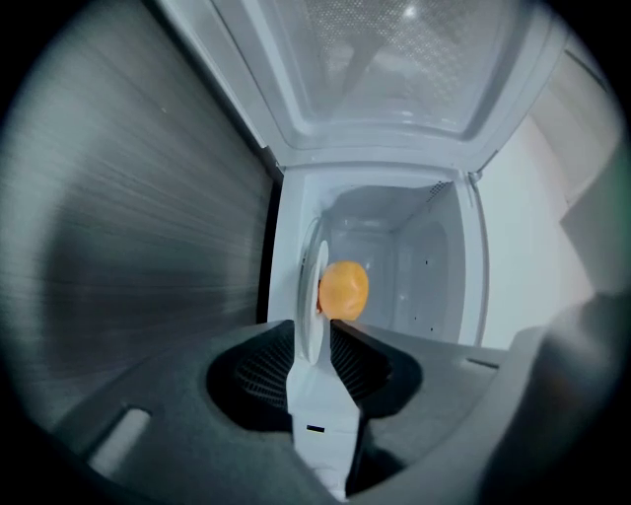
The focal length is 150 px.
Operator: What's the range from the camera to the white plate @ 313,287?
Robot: 159mm
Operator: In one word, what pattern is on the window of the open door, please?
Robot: Dotted
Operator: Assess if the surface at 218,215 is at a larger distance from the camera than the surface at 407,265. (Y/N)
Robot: N
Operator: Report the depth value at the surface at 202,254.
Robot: 95mm
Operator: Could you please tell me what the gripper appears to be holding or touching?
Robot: The gripper appears to be holding the edge of a white plate.
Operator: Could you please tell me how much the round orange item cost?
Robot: I'm sorry, but the price of the round orange item can't be told from this photo.
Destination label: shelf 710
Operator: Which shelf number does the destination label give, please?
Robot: Shelf 710
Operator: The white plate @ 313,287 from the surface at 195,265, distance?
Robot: 112mm
